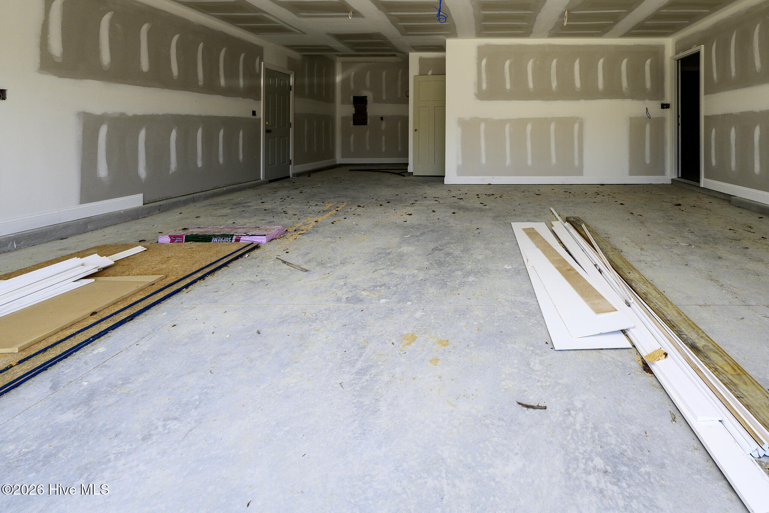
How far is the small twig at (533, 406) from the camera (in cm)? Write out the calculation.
Edge pixels: (517, 403), (546, 408)
True span: about 11.0 cm
Span in pixels = sqrt((546 - 517)^2 + (408 - 403)^2) = 29 px
Focal length: about 300 px
Distance = focal length * true span / span in pixels = 300 * 11.0 / 29 = 113.8 cm
